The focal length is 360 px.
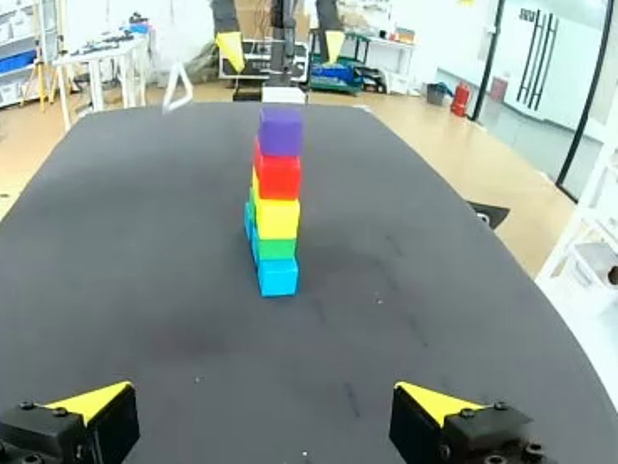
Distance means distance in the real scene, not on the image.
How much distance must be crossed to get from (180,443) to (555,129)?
4.231 m

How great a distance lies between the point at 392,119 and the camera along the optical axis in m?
3.361

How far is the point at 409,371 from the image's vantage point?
263 mm

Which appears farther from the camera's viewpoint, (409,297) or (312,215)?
(312,215)

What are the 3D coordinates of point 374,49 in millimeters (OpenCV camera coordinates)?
(879, -2380, 4123)

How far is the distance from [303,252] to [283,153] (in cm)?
13.1

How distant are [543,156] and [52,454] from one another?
163.43 inches

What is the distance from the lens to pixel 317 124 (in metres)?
0.693

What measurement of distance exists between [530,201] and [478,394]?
9.083 feet

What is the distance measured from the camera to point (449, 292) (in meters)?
0.344

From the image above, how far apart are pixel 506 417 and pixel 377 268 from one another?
29.7 cm

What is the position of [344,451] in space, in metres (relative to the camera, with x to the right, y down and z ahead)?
(0.026, 0.145, 0.203)

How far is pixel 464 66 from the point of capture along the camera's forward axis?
408.9 cm

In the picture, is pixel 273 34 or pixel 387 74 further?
pixel 387 74

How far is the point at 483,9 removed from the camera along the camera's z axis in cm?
343.9

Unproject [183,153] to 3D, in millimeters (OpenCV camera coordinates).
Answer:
(-196, -128, 529)

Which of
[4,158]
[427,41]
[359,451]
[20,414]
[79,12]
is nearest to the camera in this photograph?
[20,414]

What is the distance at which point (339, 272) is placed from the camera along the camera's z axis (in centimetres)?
34.8

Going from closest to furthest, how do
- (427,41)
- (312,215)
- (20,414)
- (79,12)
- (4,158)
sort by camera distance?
(20,414), (312,215), (4,158), (79,12), (427,41)

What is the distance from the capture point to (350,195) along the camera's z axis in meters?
0.474

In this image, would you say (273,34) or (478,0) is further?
(478,0)

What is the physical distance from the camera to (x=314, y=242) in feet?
1.253

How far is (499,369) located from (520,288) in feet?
0.441
